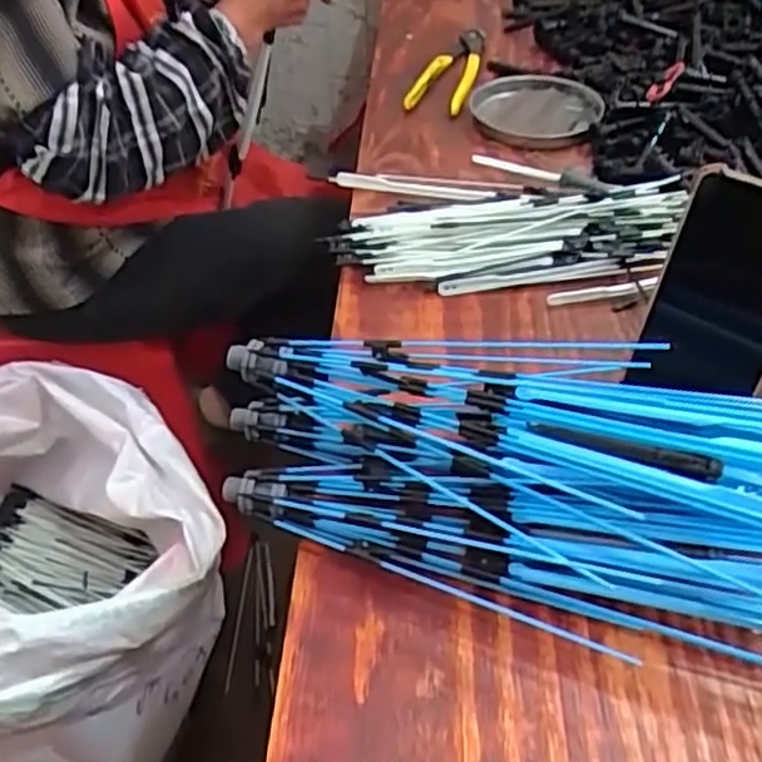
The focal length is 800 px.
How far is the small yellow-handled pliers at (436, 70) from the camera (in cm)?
88.6
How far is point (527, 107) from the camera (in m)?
0.816
